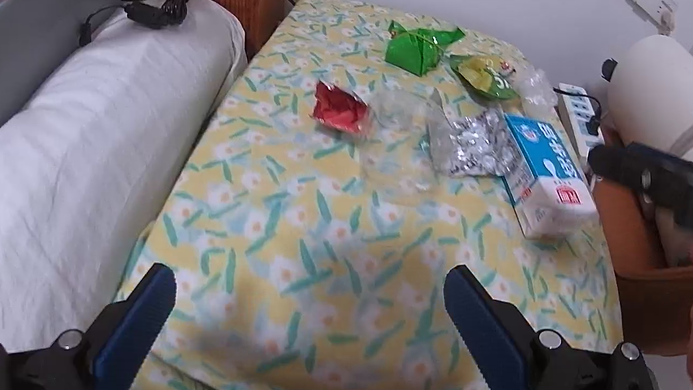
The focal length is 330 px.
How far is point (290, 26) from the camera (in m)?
0.385
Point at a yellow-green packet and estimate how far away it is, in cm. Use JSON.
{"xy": [486, 77], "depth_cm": 31.7}
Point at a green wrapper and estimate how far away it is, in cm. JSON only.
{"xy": [417, 44], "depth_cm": 32.9}
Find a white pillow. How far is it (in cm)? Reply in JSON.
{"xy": [34, 174], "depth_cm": 15.1}
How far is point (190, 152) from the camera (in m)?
0.260
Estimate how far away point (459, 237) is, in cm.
21.8
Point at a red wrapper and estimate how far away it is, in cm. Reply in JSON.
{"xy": [340, 106], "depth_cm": 25.6}
